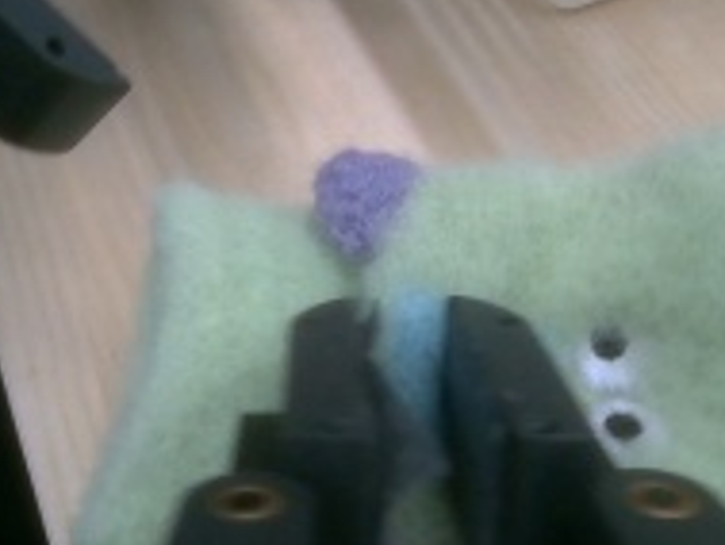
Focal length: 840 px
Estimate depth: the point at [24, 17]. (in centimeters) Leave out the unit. 11.6
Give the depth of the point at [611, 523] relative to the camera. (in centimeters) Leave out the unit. 6.3
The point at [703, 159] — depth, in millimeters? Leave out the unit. 93
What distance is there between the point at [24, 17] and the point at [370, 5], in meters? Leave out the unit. 0.099
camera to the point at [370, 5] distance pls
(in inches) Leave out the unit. 7.8
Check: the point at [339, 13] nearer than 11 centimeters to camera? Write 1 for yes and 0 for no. 0
